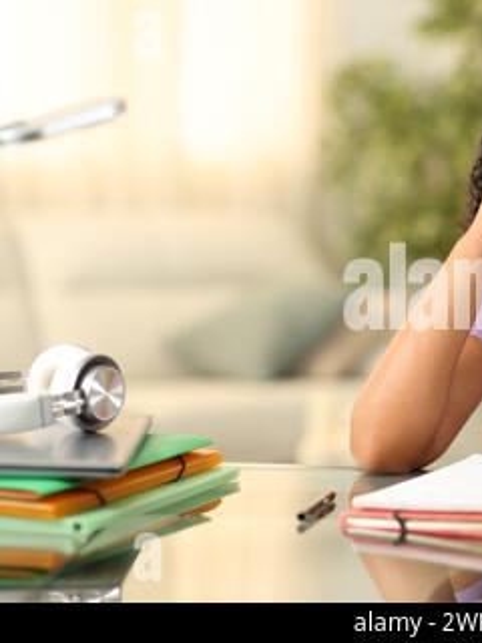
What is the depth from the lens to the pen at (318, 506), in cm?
312.8
